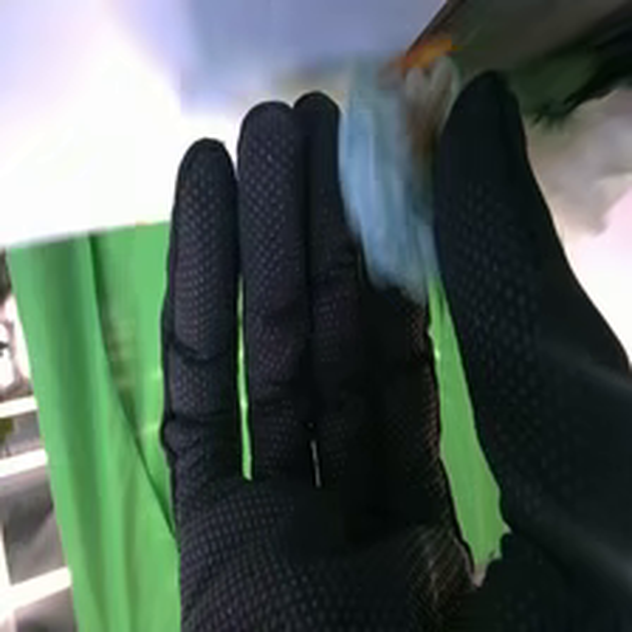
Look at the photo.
[request] Is the surface at <475, 472> nearer to the camera than the surface at <69, 311>, or the other way round?
[reply] the surface at <69, 311>
[request] What's the distance to the surface at <139, 300> from the camera position?
[reply] approximately 118.2 centimetres
[request] Find how much deeper the surface at <481, 514> is than the surface at <49, 308> in this image.
[reply] approximately 36.4 centimetres
[request] Need depth of the surface at <119, 306> from the camera.
[reply] approximately 116.9 centimetres
